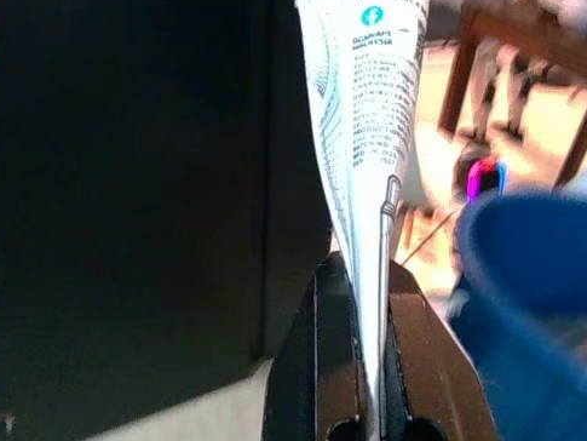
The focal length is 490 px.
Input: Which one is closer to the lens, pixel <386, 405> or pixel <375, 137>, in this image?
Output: pixel <386, 405>
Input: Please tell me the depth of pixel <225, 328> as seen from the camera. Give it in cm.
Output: 98.0 cm
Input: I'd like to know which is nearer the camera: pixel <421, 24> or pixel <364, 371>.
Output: pixel <364, 371>
